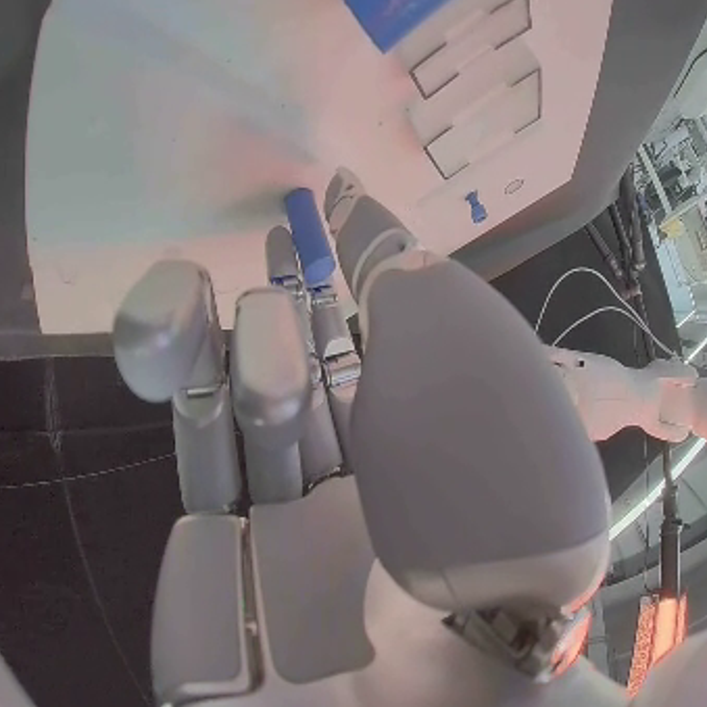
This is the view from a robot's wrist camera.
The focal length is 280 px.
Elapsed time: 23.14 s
the depth at point (457,240)?
30.4 cm.
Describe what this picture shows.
A grey robotic hand reaches over a pale work surface, with a blue cylindrical object near its fingertips and other blue items and outlined markings nearby.
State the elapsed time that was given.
The elapsed time given is 23.14 s.
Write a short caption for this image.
A robotic hand at work over a pale tabletop.
How far does point (468,247) lie from the point of view of this shot?
34.6 cm.
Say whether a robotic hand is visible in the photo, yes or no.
Yes, it is.
